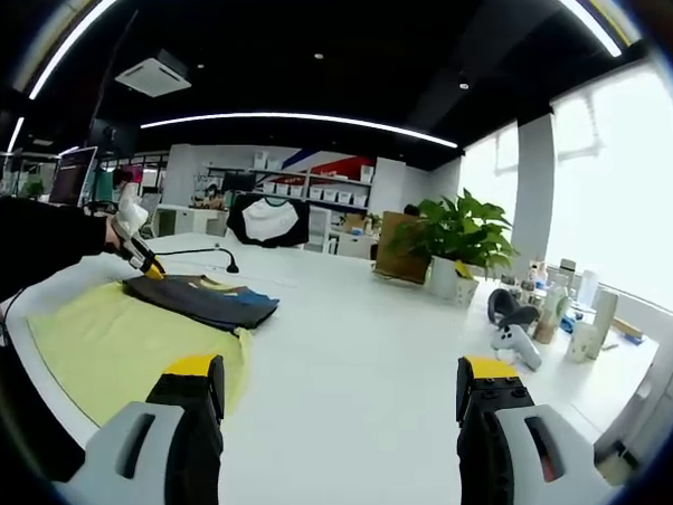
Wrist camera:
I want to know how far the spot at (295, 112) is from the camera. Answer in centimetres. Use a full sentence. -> Seen from the camera, the spot at (295, 112) lies at a depth of 348.2 cm.
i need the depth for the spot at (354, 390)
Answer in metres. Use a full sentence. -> The estimated depth of the spot at (354, 390) from the camera is 0.248 m.
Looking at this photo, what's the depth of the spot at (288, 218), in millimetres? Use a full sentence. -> The z-distance from the camera to the spot at (288, 218) is 1269 mm.
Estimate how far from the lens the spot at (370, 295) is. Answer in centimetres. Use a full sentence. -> The spot at (370, 295) has a depth from the camera of 63.4 cm.
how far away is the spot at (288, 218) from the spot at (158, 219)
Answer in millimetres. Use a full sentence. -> The distance separating the spot at (158, 219) and the spot at (288, 218) is roughly 3518 mm.
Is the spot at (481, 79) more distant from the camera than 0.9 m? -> yep
